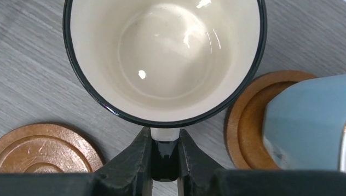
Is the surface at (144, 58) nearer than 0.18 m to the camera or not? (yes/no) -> Yes.
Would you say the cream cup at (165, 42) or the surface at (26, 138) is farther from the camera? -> surface at (26, 138)
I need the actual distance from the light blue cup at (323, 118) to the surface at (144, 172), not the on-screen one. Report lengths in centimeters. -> 9.4
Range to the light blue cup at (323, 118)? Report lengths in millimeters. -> 118
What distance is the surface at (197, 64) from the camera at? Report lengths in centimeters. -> 12.4
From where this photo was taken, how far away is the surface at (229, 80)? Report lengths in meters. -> 0.108
